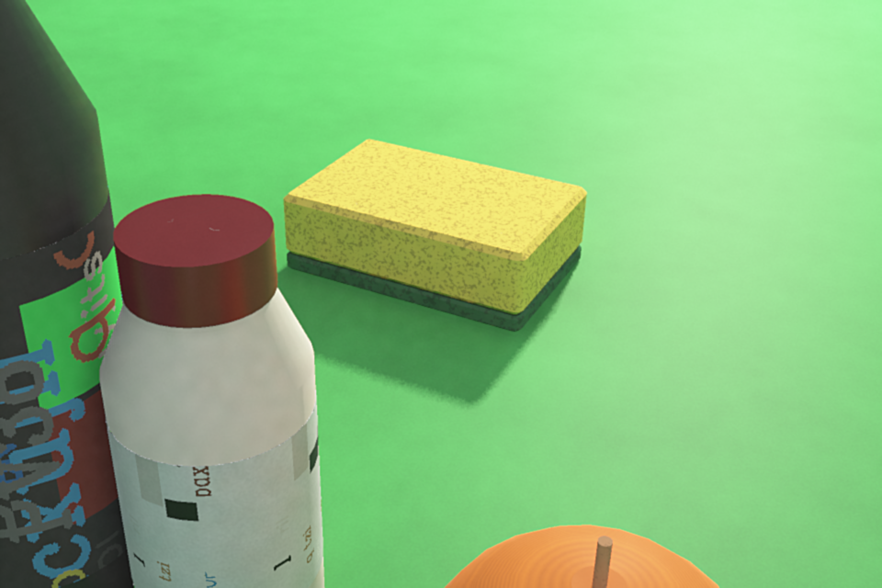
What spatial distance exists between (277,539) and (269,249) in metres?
0.063

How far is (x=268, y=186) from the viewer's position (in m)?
0.459

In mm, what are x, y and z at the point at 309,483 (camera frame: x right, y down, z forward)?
(-28, 40, 235)

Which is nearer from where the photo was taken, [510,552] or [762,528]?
[510,552]

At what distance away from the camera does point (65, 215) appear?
8.33 inches

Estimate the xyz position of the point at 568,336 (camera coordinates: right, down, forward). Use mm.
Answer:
(42, 14, 365)

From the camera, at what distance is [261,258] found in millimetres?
208

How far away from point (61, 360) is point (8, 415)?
0.015m

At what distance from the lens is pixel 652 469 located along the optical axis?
308 mm

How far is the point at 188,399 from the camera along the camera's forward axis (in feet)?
0.686

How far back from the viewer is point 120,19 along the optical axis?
645 mm

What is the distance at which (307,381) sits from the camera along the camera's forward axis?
22.4 cm

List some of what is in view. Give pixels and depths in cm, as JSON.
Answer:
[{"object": "sponge", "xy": [436, 231], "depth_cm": 36.4}]

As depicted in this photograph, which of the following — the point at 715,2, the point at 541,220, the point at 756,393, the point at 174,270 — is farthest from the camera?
the point at 715,2

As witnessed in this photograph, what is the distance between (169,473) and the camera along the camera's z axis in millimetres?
216

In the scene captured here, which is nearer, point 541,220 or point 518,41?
point 541,220

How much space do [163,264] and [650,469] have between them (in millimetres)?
162

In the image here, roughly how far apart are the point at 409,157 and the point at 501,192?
4.3 centimetres
